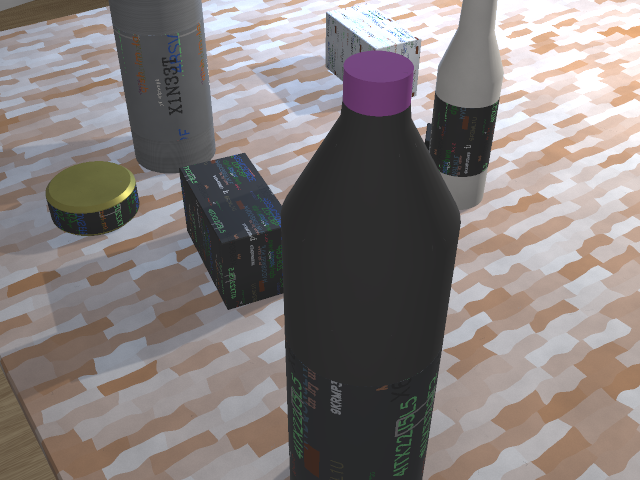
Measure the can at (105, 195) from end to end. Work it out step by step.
Physical size ≈ 8.1 cm
Endpoints: (49, 207), (136, 189)
Size in pixels = √((136 − 49)² + (207 − 189)²) = 89 px
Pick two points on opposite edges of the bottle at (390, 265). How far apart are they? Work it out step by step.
Physical size ≈ 8.3 cm
Endpoints: (282, 265), (453, 265)
Size in pixels = 453 − 282 = 171 px
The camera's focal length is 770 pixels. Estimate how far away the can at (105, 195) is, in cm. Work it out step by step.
Distance from the camera = focal length × physical size ÷ size in pixels = 770 × 8.1 ÷ 89 = 70.1 cm
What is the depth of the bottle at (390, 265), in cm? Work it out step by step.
Distance from the camera = focal length × physical size ÷ size in pixels = 770 × 8.3 ÷ 171 = 37.4 cm
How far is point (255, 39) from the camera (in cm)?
107.7
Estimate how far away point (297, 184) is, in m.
0.37
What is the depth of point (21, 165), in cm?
82.7
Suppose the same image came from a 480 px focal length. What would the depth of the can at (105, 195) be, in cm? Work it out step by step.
Distance from the camera = focal length × physical size ÷ size in pixels = 480 × 8.1 ÷ 89 = 43.7 cm
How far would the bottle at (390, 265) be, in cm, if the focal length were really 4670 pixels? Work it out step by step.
Distance from the camera = focal length × physical size ÷ size in pixels = 4670 × 8.3 ÷ 171 = 226.7 cm
